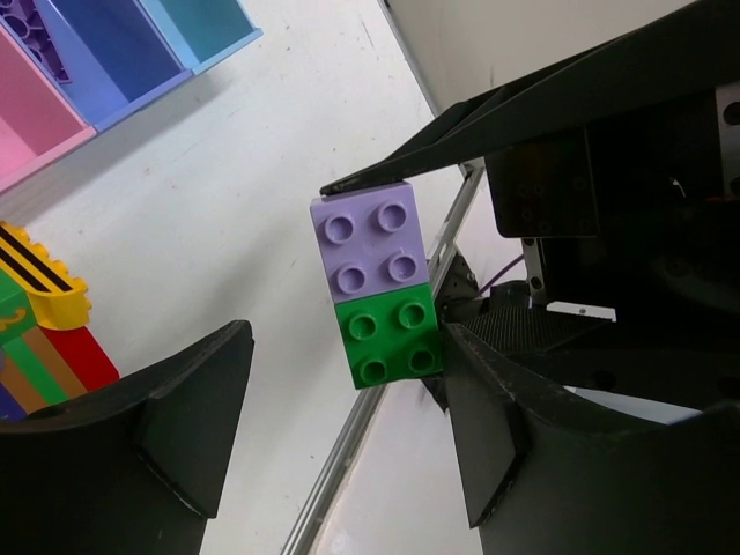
If the yellow lego seen at (60, 305) is going to bump into the lilac brick seen at (368, 231) by moving sideways, it has to move which way in the picture, left or right?
Options: right | left
Answer:
right
Suppose the robot is aiming for the lilac brick seen at (368, 231) but is positioned above the yellow lego seen at (60, 305) by mistake. To fix this, should it move right or left?
Options: left | right
Answer:
right
Would the lilac brick seen at (368, 231) need a longer hook than the yellow lego seen at (60, 305) to pull it in to the camera?
Options: no | yes
Answer:
no
If the lilac brick seen at (368, 231) and the yellow lego seen at (60, 305) were lined up directly in front of the lens without changing how far each is from it, which would stay fully visible, the yellow lego seen at (60, 305) or the lilac brick seen at (368, 231)?
Options: the lilac brick | the yellow lego
Answer:
the lilac brick
